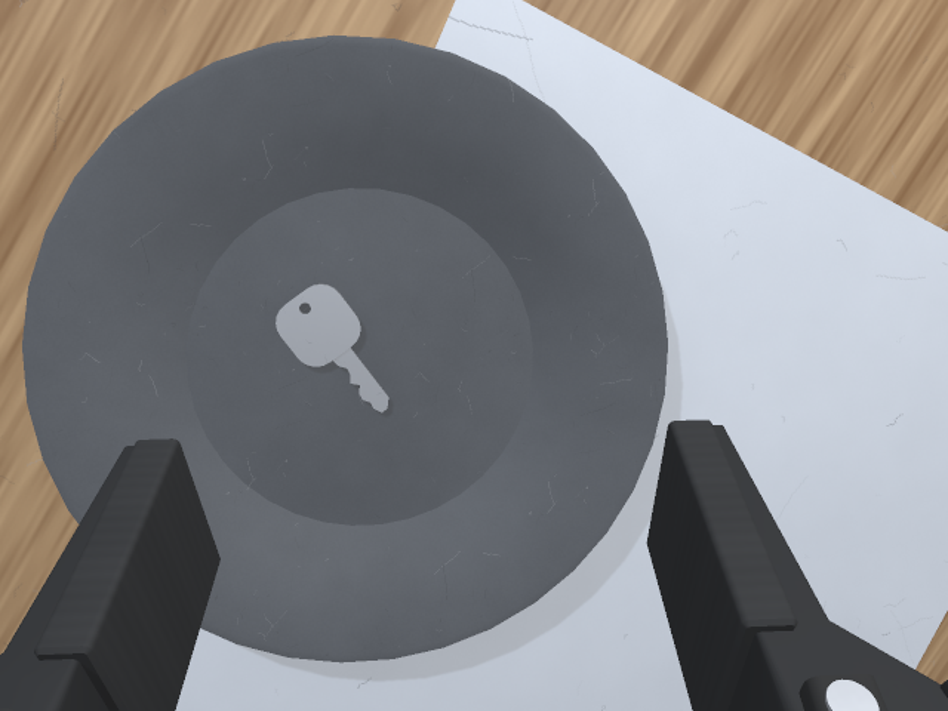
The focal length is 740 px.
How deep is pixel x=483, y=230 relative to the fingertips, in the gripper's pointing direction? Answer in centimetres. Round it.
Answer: 16
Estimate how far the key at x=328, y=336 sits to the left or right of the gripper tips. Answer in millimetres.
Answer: left by 40
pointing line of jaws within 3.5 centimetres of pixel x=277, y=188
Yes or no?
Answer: No.
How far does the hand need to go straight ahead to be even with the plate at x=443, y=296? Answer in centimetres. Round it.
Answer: 15
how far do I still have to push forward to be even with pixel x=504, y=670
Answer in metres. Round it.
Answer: 0.09
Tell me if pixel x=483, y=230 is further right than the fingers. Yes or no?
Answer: Yes.
